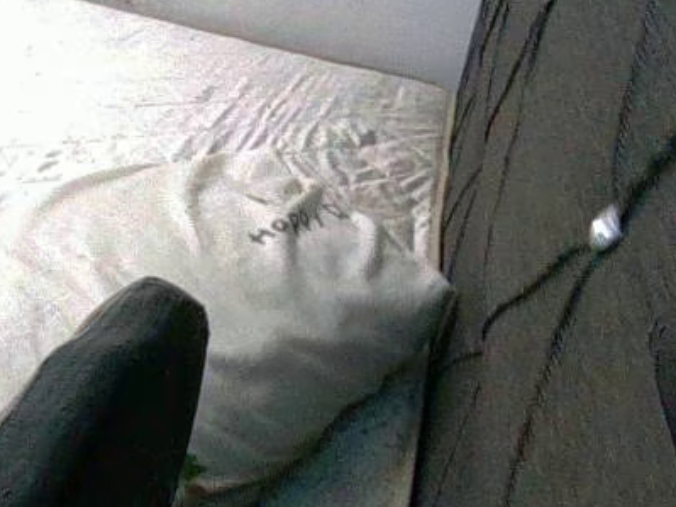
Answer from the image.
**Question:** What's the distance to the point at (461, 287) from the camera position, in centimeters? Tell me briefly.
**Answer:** Roughly 57.3 cm.

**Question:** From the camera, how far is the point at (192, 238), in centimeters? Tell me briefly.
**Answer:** Somewhere near 50.4 cm.

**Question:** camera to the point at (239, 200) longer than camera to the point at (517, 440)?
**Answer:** Yes

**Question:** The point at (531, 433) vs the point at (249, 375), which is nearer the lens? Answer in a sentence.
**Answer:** It looks like the point at (531, 433) is nearer.

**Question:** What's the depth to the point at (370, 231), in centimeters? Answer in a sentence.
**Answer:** The point at (370, 231) sits about 58.6 cm away.

